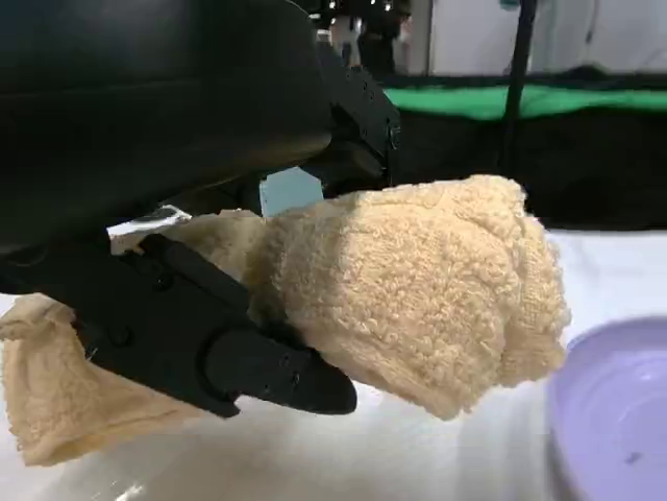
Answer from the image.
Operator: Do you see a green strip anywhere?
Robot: Yes.
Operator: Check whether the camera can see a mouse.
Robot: No.
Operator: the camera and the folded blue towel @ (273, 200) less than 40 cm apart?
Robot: No folded blue towel in view, so I can't say.
